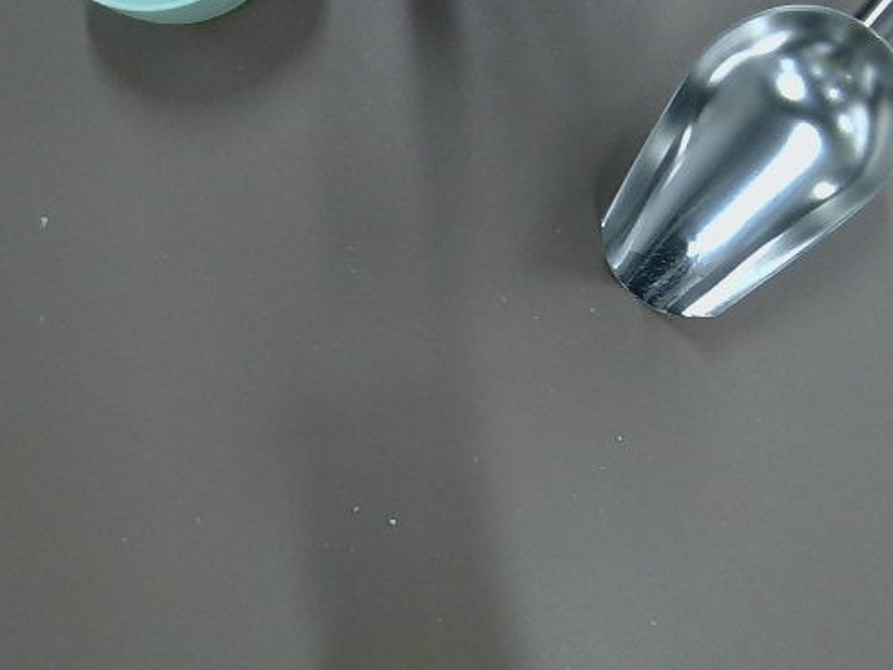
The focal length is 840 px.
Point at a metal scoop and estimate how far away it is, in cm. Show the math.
Location: (787, 125)
Endpoints: (758, 15), (890, 176)
Size in pixels = √((890 - 758)² + (176 - 15)²) = 208 px
Physical size ≈ 9.2 cm
Depth = focal length · physical size / size in pixels = 840 · 9.2 / 208 = 37.2 cm
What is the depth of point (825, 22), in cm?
36.7
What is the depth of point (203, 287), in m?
0.44
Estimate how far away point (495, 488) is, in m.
0.41
